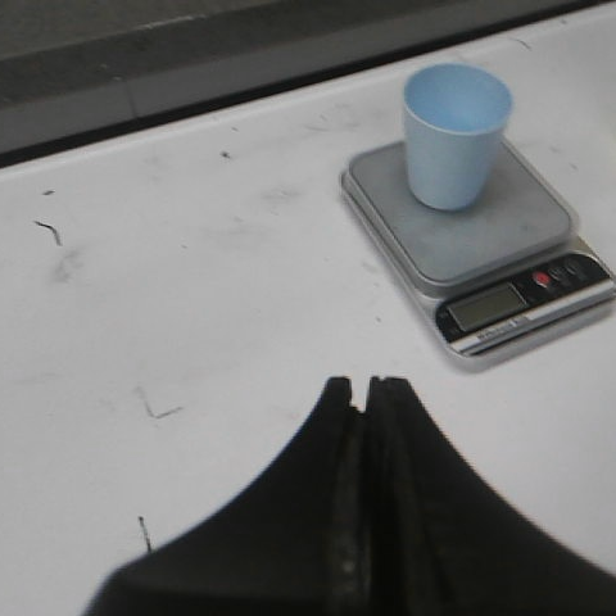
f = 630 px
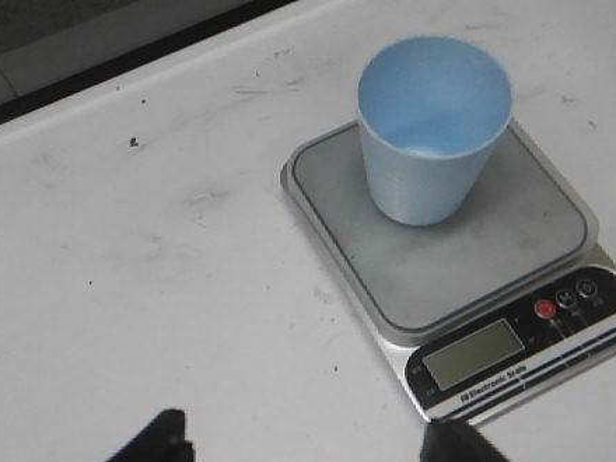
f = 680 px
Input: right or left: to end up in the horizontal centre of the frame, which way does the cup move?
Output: Left
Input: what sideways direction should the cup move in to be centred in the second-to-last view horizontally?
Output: Left
